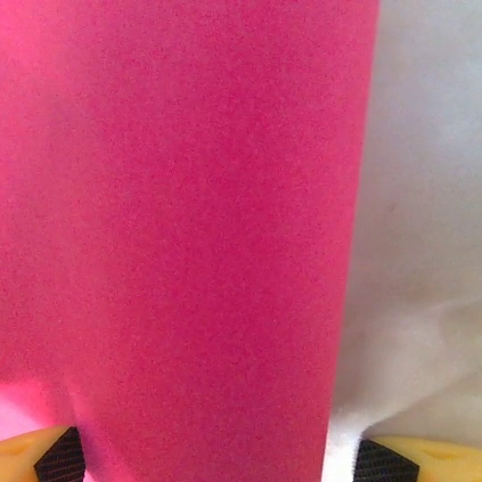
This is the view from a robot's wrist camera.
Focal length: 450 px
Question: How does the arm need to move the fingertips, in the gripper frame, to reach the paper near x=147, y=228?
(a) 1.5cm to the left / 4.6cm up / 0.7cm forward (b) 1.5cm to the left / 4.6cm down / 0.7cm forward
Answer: a

